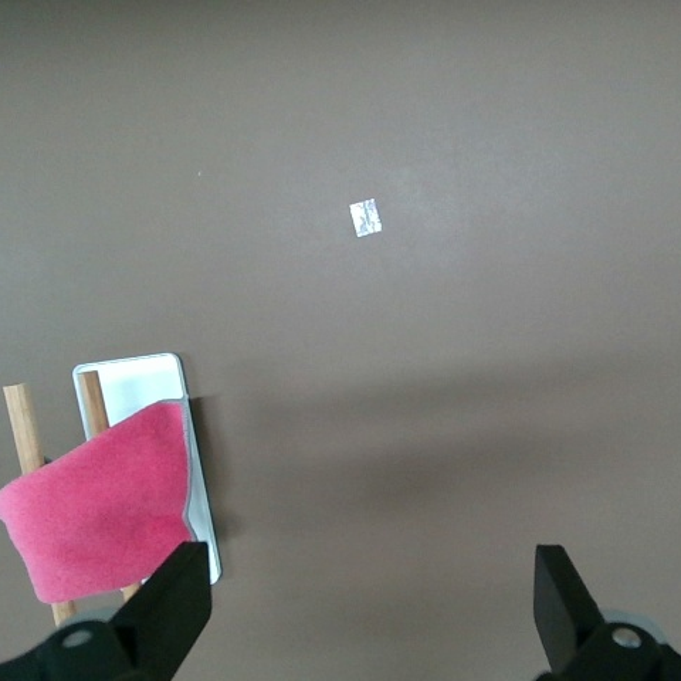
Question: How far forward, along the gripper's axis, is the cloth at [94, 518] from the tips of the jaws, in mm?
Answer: 260 mm

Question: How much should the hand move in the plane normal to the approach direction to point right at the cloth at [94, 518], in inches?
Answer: Left 9.5 in, down 3.8 in

